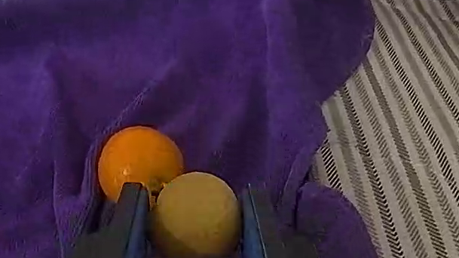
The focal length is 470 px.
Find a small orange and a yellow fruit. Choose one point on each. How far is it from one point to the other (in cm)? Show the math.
Small orange: at (140, 153), depth ≈ 15.6 cm
Yellow fruit: at (194, 218), depth ≈ 10.6 cm
Offset across the image ≈ 2.0 cm
Depth offset = 15.6 - 10.6 = 5.0 cm
Distance = sqrt(offset across the image^2 + depth offset^2) = sqrt(2.0^2 + 5.0^2) = 5.4 cm
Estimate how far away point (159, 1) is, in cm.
23.4
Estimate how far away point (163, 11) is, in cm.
23.4
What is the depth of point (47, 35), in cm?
24.6
